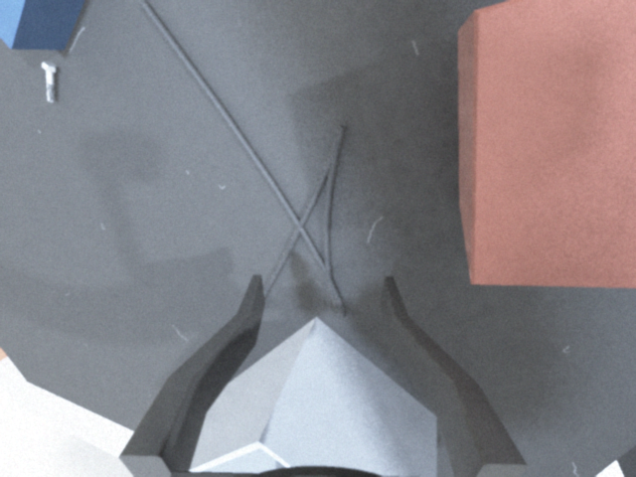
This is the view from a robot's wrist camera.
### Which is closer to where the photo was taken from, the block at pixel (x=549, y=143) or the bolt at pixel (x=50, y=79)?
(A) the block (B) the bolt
A

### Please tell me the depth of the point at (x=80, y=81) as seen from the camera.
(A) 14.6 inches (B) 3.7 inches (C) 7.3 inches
C

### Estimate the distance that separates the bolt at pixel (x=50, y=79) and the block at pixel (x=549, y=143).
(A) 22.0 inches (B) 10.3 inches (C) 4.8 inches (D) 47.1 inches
B

